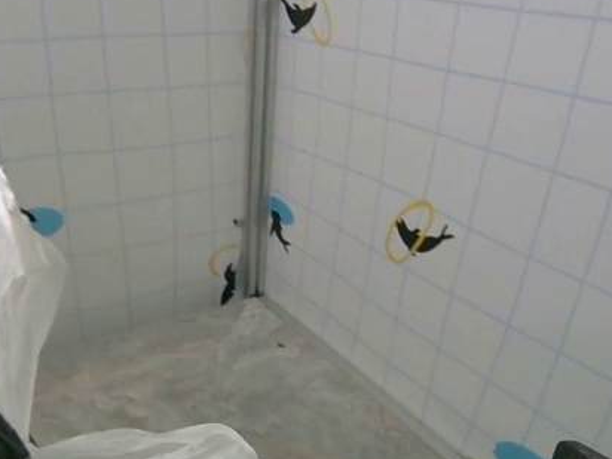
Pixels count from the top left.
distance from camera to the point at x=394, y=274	80.7 centimeters
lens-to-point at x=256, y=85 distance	93.4 centimeters
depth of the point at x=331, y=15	81.4 centimeters
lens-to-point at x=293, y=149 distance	93.9 centimeters
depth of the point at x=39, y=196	80.5 centimeters
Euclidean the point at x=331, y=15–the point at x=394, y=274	36.2 centimeters
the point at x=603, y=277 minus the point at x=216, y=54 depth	-31.8 centimeters
